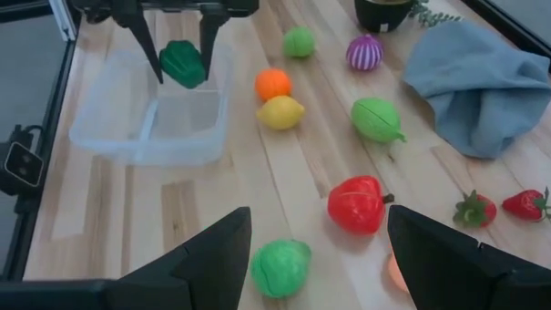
### If you slide a card upward over the picture from the bottom, which of the green fruit at pixel <298, 39> or the lemon disappears later?
the green fruit

### A vertical line starts at the photo's centre and slides sideways. To cross the grey cloth at pixel <480, 80> before reaching a side edge, which way should it slide, left or right?
right

### Under the rule 'ignore the bright green toy veg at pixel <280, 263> unless it is the farther of it and the green fruit at pixel <298, 39> from the lens', is the bright green toy veg ignored?
yes

